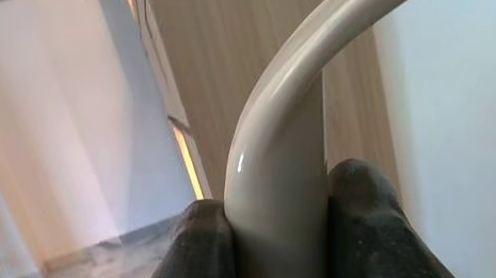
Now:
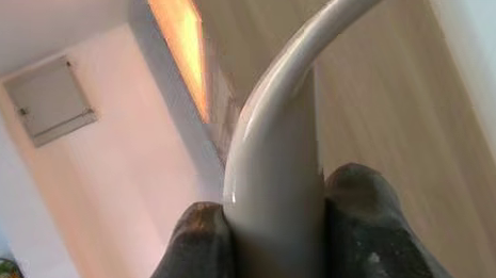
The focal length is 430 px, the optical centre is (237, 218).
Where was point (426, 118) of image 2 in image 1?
hidden
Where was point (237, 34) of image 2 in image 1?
out of view
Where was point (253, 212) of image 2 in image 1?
moved
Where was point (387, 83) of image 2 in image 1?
[303, 0]
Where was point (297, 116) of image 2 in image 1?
on the gripper
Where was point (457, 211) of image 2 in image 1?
[348, 138]
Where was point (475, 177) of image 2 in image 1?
[368, 108]
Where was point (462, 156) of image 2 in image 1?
[360, 86]
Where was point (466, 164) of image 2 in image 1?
[363, 94]
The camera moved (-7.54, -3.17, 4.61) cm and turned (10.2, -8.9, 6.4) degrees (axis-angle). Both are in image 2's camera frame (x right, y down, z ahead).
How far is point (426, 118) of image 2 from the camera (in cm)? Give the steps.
Match in image 1: hidden, so can't triangulate
Depth ≈ 90.0 cm
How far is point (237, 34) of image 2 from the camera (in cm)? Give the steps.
Match in image 1: out of view, so can't triangulate
Depth ≈ 87.7 cm
